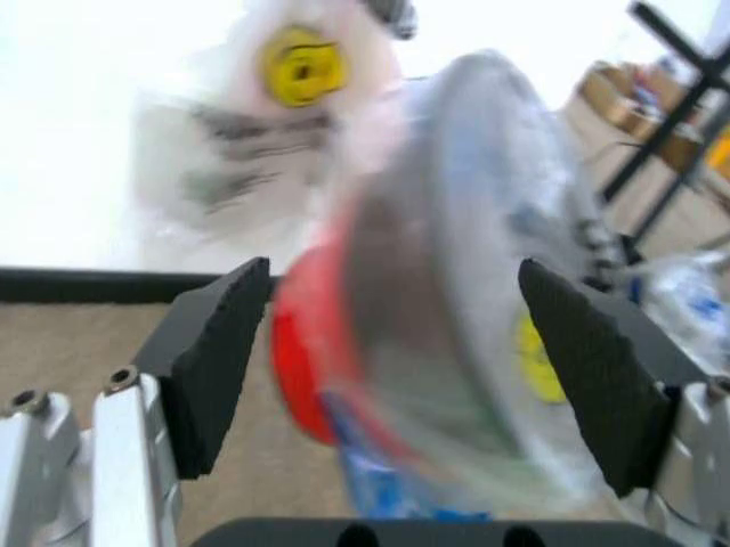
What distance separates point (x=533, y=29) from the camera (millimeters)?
528 mm

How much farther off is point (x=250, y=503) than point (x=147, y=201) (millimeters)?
111 mm

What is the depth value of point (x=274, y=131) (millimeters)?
426 mm

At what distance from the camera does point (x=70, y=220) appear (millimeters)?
447 mm

